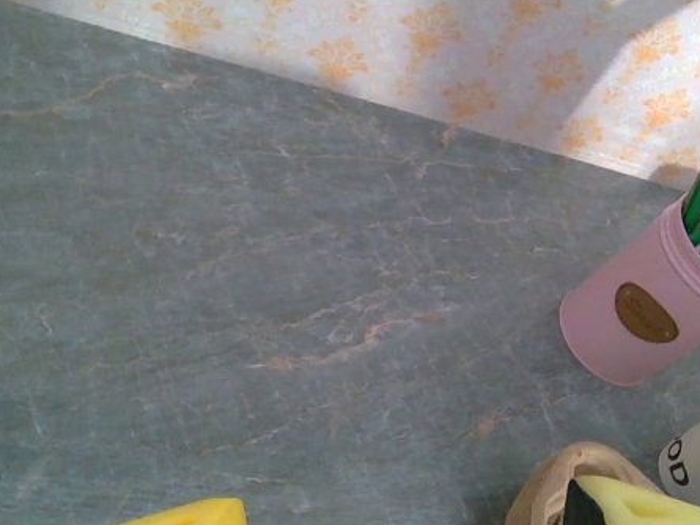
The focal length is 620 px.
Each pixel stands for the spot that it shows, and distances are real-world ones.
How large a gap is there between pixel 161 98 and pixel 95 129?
0.07m

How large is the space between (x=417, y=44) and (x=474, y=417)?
353 mm

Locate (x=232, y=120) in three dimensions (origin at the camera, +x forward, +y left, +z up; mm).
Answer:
(565, 104, 127)

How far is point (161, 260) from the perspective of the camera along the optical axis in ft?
1.51

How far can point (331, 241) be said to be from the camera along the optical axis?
52.3 cm

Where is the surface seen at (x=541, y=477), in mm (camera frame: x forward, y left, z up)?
(385, -123, -138)

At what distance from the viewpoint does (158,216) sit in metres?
0.48

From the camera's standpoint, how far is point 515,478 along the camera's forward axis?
1.484ft

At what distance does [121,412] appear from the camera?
392 mm

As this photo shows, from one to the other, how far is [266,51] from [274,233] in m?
0.20

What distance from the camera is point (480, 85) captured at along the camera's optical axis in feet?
2.08

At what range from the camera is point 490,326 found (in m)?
0.53

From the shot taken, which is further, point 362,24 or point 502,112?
point 502,112

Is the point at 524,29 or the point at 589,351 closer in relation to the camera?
the point at 589,351

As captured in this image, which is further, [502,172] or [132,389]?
[502,172]

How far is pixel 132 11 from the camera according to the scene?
0.57 metres

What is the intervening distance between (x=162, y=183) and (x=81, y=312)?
12.8 cm

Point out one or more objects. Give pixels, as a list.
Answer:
- tan ring [578, 472]
